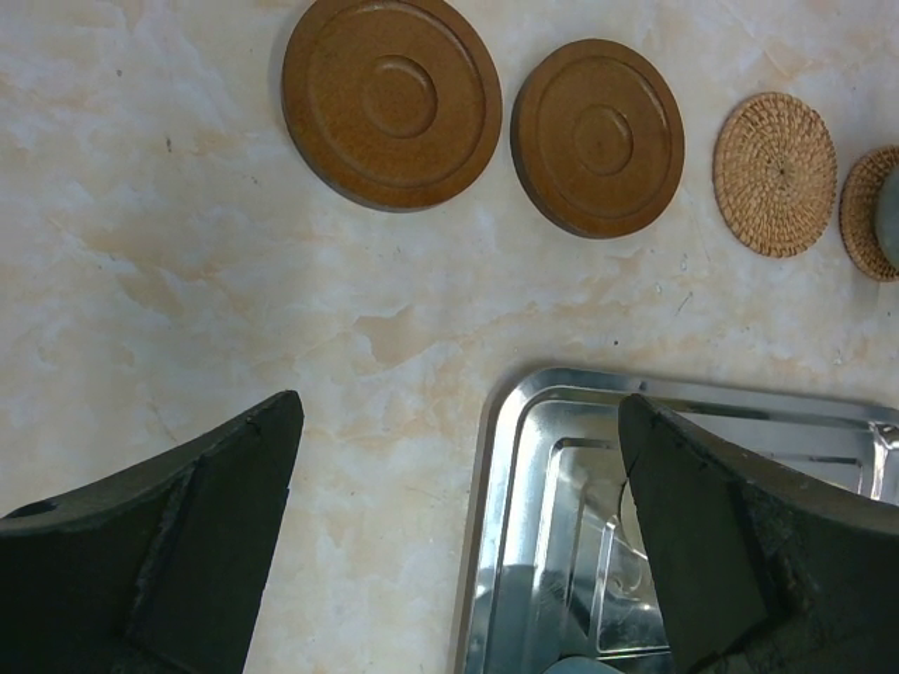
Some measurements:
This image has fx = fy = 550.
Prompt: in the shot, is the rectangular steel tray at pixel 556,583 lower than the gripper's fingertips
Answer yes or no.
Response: yes

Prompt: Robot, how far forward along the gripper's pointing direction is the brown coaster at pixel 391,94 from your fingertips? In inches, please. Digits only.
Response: 7.2

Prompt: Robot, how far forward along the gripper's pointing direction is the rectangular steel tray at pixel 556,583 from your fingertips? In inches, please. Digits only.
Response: 0.6

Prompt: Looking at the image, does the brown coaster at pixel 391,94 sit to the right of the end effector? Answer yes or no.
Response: no

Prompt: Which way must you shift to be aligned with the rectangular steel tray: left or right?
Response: right

